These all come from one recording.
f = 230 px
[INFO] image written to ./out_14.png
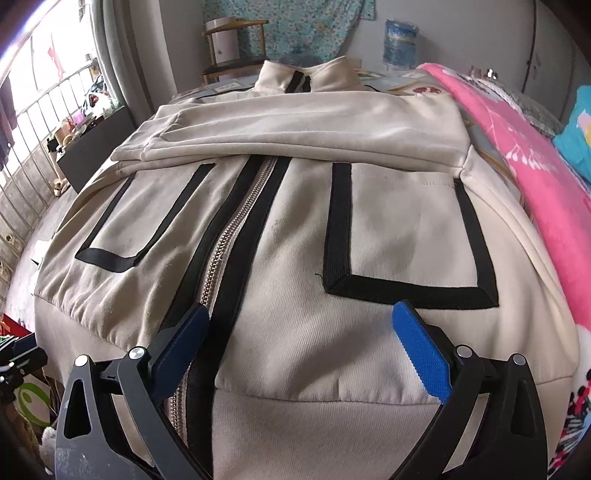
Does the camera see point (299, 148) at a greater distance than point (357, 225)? yes
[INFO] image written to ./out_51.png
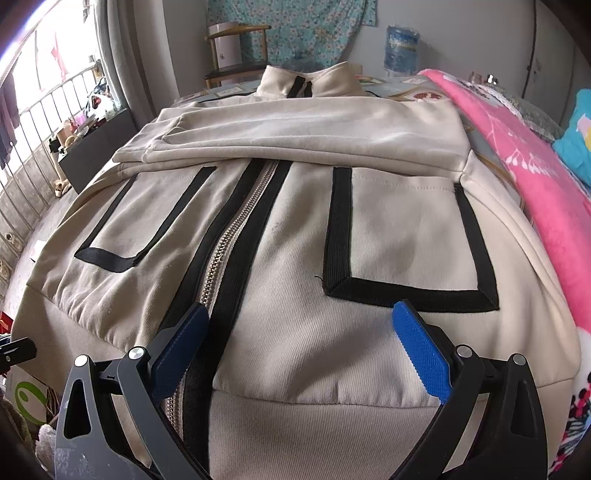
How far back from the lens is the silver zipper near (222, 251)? 13.4 cm
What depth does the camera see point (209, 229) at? 14.8 cm
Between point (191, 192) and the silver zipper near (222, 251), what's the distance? 8.1 cm
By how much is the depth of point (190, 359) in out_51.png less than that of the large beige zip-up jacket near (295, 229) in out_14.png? 6.1 cm
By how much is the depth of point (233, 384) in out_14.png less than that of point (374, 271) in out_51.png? 3.9 cm
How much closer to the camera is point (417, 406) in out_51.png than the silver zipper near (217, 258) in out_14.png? 5.5 cm
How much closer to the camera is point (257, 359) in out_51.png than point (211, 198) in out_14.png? 7.5 cm
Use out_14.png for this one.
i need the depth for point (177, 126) 24.5 cm
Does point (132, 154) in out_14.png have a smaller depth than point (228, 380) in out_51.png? no
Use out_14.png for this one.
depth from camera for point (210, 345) 9.9 cm
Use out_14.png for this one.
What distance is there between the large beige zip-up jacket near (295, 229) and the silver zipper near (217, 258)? 5.2 cm
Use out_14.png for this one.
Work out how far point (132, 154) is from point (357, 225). 26.6 cm
